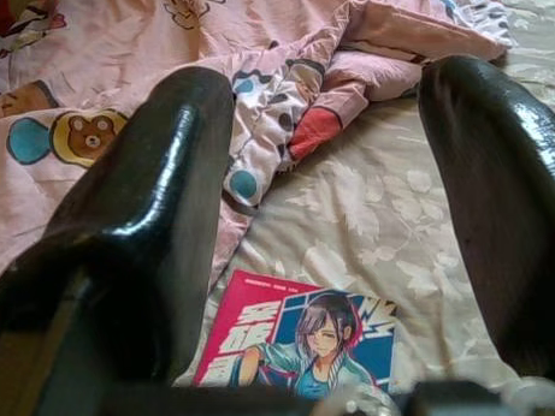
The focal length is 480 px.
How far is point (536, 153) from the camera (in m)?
0.063
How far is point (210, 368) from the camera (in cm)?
37.5
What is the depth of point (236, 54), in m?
0.593
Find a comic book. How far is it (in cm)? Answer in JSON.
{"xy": [308, 339], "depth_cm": 39.4}
